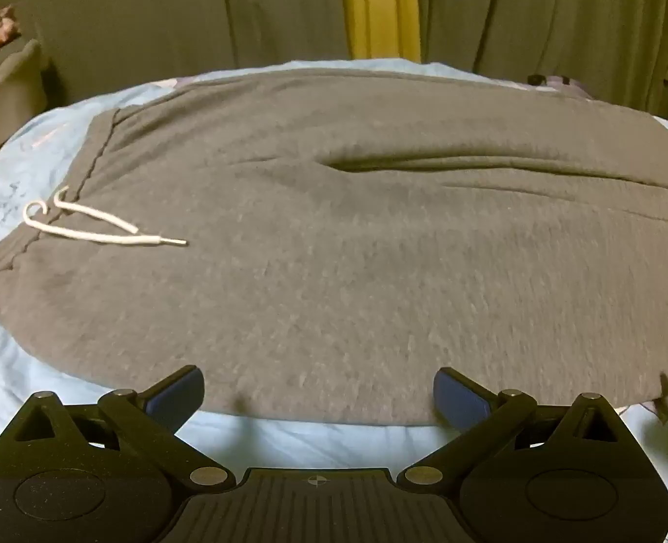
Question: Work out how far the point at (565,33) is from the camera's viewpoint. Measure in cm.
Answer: roughly 84.4 centimeters

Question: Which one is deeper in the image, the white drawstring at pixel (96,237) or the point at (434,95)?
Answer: the point at (434,95)

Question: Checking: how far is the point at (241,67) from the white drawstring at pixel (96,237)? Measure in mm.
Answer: roughly 1127 millimeters

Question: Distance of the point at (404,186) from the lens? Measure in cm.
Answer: roughly 29.2 centimeters

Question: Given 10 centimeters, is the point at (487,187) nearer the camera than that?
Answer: no

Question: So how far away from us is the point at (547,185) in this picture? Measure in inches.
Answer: roughly 11.6 inches

